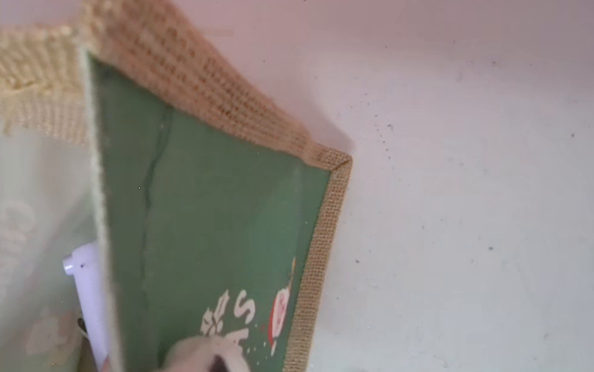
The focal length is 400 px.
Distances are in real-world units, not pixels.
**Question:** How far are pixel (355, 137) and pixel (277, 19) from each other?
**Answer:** 10.2 centimeters.

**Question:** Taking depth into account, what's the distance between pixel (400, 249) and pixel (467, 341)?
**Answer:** 5.6 centimeters.

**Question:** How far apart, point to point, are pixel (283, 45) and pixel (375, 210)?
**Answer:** 12.7 centimeters.

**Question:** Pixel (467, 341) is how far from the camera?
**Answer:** 27.6 centimeters.

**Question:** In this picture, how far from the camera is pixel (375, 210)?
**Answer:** 28.7 centimeters.

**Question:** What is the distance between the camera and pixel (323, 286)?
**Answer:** 28.8 centimeters.

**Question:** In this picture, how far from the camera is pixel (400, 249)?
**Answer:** 28.3 centimeters.

